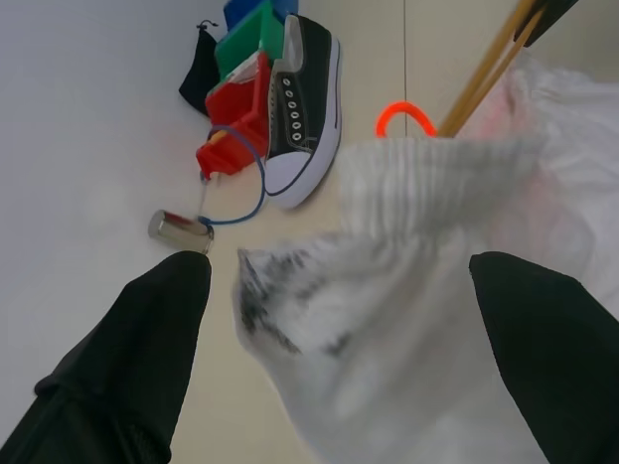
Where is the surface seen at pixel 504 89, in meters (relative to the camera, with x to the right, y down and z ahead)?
(0.158, -0.116, 0.317)

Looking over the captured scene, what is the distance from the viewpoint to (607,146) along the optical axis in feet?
0.857

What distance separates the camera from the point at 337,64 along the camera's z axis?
52.8 centimetres

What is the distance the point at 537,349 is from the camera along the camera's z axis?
75mm

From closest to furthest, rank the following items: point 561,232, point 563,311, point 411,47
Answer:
point 563,311
point 561,232
point 411,47

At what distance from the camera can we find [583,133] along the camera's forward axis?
0.273m

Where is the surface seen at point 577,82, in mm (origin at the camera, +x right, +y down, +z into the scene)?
(201, -112, 291)

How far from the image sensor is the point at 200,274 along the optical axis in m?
0.094

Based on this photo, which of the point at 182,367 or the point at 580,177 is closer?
the point at 182,367

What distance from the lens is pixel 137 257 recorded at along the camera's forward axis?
0.603 m

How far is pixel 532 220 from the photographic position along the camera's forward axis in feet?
0.906

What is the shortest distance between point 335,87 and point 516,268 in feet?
1.524

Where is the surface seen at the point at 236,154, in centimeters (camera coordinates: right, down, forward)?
(-10.9, -11.7, 59.0)

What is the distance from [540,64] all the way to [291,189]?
0.270 meters

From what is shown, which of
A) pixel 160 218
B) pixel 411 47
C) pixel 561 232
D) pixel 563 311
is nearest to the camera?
pixel 563 311

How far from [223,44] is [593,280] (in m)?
0.666

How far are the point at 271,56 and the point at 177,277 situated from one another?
0.539 m

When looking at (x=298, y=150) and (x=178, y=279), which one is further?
(x=298, y=150)

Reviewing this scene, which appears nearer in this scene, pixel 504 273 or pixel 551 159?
pixel 504 273

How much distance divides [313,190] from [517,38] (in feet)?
0.946

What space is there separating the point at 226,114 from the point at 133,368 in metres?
0.630

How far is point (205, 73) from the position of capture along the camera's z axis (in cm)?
71.1

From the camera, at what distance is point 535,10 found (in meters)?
0.217
